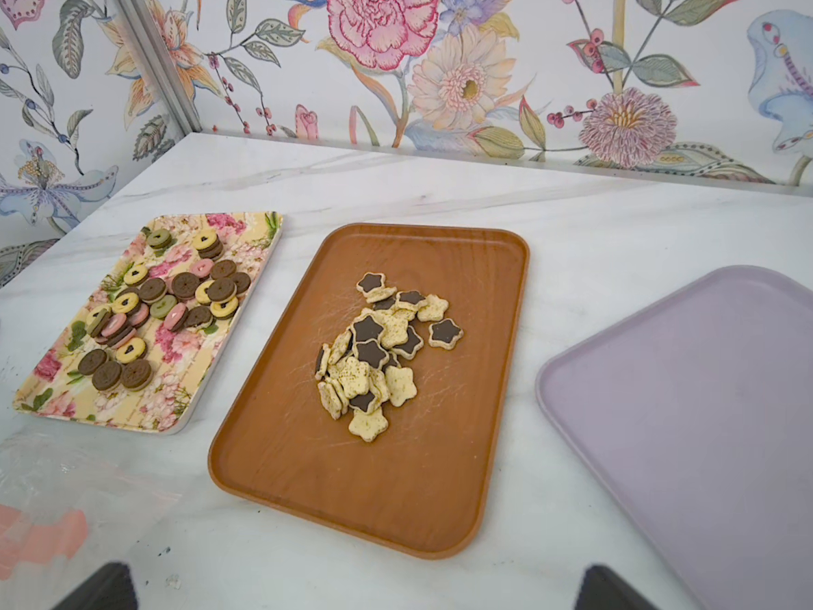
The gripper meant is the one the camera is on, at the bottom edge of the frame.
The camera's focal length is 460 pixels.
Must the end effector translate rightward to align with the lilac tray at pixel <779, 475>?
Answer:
Yes
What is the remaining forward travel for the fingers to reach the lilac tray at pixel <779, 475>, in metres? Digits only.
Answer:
0.159
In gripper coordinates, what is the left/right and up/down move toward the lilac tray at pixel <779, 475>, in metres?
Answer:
0.263 to the right and 0.112 down
